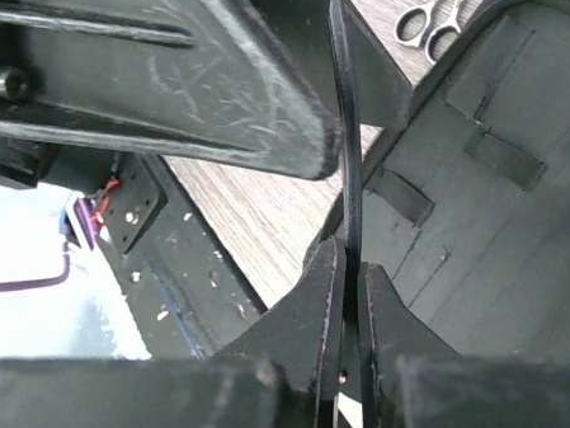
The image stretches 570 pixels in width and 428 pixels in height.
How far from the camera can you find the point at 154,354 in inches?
17.44

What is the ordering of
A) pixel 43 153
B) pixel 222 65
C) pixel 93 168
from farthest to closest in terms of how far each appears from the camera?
pixel 93 168 > pixel 43 153 > pixel 222 65

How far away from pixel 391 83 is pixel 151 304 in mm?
358

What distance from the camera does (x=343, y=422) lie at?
9.9cm

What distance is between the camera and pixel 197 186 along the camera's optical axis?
46.5 cm

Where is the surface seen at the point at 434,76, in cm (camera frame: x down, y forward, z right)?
(-7.5, 29.3, 8.2)

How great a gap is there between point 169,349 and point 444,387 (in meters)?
0.422

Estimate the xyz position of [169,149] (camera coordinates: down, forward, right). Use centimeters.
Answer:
(-1.3, 11.9, -2.4)

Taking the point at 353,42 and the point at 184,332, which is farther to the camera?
the point at 184,332

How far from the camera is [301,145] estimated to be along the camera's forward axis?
0.359 ft

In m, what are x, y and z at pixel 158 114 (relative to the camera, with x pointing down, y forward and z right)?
(-0.021, 0.122, -0.026)

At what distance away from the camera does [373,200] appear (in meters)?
0.313

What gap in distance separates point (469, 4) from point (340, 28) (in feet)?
0.748

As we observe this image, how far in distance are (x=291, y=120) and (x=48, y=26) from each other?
0.053 meters

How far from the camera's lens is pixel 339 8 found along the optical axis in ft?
0.443

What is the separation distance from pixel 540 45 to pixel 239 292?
9.99 inches

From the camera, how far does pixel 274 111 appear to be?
10.9 cm

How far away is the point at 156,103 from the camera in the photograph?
0.396 ft

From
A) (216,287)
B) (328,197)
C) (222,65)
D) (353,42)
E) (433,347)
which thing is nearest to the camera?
(433,347)

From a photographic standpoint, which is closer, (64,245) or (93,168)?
(93,168)

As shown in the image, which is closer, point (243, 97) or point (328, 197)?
point (243, 97)

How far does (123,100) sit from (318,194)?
250 millimetres

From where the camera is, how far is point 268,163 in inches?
4.49
